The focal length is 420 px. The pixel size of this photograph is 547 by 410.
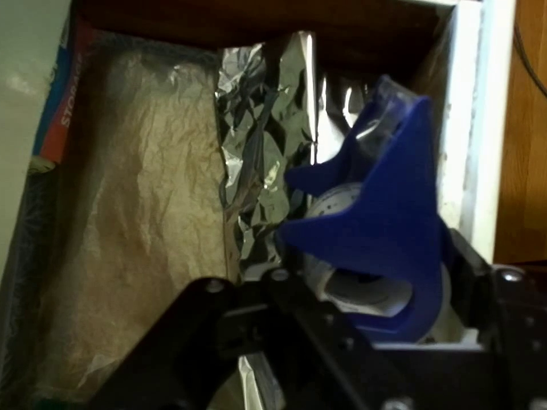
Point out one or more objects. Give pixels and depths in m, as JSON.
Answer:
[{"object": "crumpled foil", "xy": [264, 142], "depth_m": 0.239}, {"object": "blue-and-white tape dispenser", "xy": [388, 225], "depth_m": 0.138}, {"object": "open drawer", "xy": [472, 125], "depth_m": 0.181}]

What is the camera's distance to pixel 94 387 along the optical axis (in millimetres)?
243

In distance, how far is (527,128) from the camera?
40.37 inches

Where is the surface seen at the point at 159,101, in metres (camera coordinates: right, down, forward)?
(-0.069, -0.063, 0.259)

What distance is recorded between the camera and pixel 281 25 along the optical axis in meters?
0.24

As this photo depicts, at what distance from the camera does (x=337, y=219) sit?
0.456 feet

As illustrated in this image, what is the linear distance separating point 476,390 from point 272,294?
0.05 m

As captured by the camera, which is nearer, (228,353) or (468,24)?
(228,353)

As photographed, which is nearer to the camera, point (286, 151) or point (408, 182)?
point (408, 182)

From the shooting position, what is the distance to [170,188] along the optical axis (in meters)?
0.25

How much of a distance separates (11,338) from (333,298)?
0.20 metres

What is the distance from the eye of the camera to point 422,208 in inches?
5.31

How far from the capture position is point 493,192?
17.1 cm

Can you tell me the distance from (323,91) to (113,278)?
169 mm

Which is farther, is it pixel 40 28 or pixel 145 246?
pixel 145 246

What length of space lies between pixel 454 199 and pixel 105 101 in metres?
0.21

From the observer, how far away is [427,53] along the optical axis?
0.23 metres

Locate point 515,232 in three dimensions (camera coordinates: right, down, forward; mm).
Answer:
(585, 66, 989)
